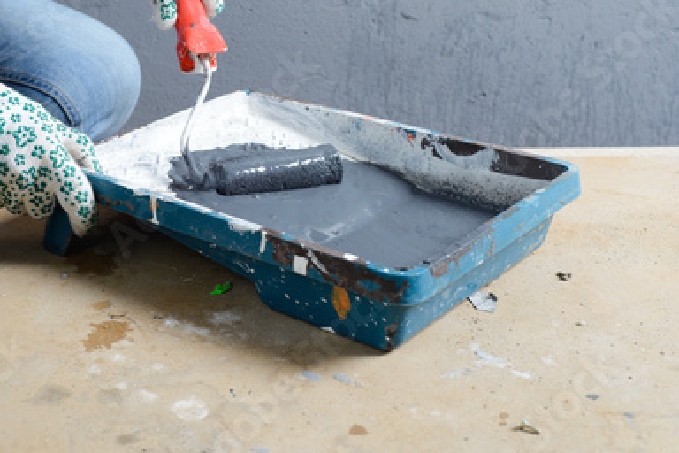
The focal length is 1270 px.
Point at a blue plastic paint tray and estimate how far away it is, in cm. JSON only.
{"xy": [345, 225], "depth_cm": 100.0}
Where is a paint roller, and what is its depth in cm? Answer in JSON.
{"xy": [232, 167], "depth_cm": 104.0}
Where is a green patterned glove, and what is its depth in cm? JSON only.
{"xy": [0, 144], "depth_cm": 97.4}
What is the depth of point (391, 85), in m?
1.54
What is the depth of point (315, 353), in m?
0.88
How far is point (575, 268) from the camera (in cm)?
98.4
